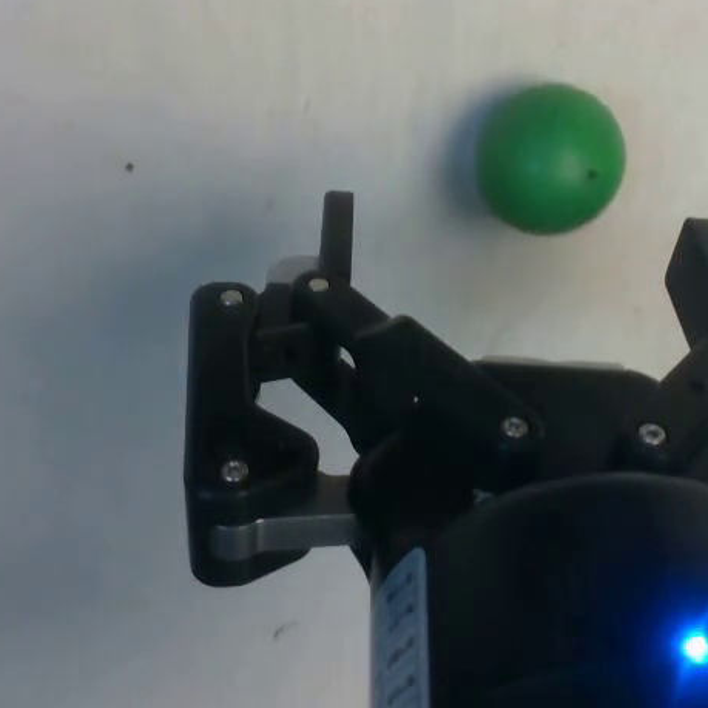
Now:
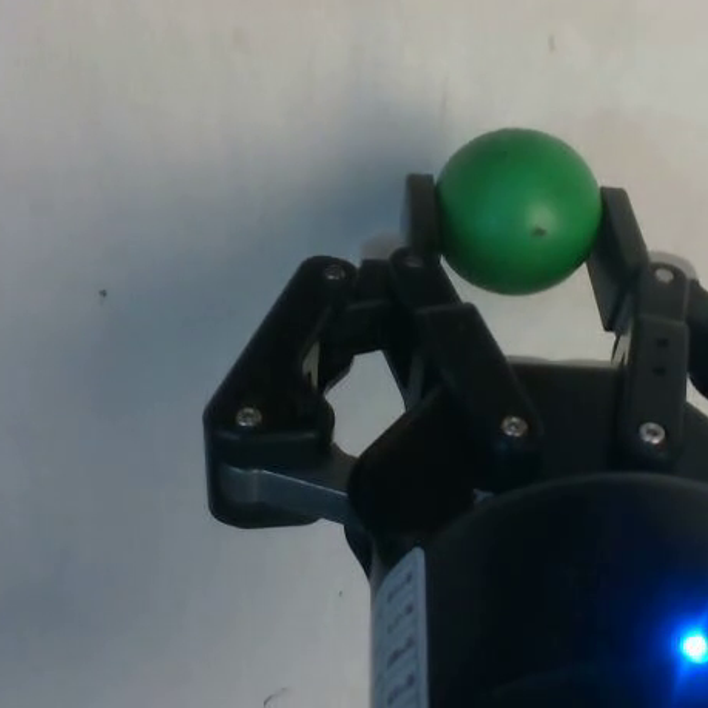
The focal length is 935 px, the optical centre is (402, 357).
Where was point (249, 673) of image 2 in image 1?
[261, 604]
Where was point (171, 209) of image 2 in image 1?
[210, 72]
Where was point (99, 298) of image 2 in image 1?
[123, 174]
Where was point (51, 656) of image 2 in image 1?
[51, 576]
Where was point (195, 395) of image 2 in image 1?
hidden
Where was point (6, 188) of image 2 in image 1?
[25, 36]
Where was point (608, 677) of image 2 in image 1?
on the gripper
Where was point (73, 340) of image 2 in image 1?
[91, 221]
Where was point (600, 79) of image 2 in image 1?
out of view
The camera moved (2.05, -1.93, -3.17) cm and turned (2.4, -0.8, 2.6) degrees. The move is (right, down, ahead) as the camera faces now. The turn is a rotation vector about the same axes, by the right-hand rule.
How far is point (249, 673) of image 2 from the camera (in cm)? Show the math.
Same point in image 1: (261, 604)
Lens distortion: small
With the camera's turn undone = (261, 604) rotated by (-2.4, 0.8, -2.6) degrees = (285, 652)
Shift in x = 285 - 249 = 36 px
Pixels from centre = 285 - 402 = -117 px
Depth = (focal length * move right - pixels from centre * move ahead) / shift = (935 * 2.05 - (-117) * (-3.17)) / 36 = (1916.75 - 370.89) / 36 = 1545.86 / 36 = 42.9 cm
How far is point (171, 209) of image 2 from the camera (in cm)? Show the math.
Same point in image 1: (210, 72)
Lens distortion: small
With the camera's turn undone = (210, 72) rotated by (-2.4, 0.8, -2.6) degrees = (214, 124)
Shift in y = 124 - 209 = -85 px
Pixels from centre = 124 - 357 = -233 px
Depth = (focal length * move down - pixels from centre * move ahead) / shift = (935 * (-1.93) - (-233) * (-3.17)) / (-85) = (-1804.55 - 738.61) / (-85) = -2543.16 / (-85) = 29.9 cm
